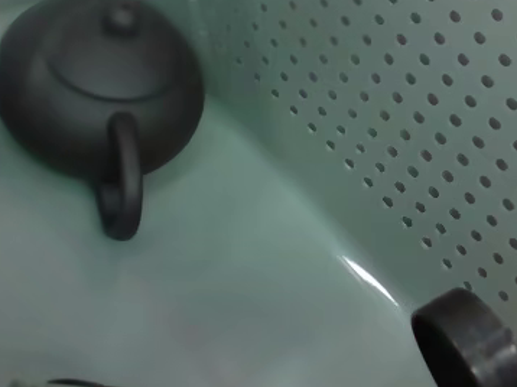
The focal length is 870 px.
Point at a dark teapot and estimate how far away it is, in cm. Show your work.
Location: (97, 81)
Edge pixels: (25, 12), (169, 160)
Size in pixels = sqrt((169 - 25)^2 + (160 - 12)^2) = 206 px
Actual size ≈ 8.2 cm
Depth = focal length * actual size / size in pixels = 870 * 8.2 / 206 = 34.6 cm
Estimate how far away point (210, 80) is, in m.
0.38
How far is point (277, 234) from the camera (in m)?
0.35
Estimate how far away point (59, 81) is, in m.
0.32
